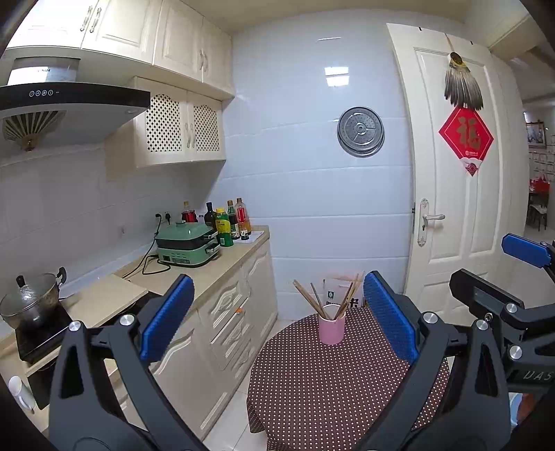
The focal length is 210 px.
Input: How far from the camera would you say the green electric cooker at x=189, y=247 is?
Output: 0.952 m.
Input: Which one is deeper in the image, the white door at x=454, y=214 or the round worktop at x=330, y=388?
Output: The white door.
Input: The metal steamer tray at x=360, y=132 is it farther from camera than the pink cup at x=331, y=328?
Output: Yes.
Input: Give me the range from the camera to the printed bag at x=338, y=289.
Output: 1.215 m.
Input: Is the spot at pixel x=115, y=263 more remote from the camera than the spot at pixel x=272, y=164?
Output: No.
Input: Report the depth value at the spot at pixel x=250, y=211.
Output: 1.449 m.
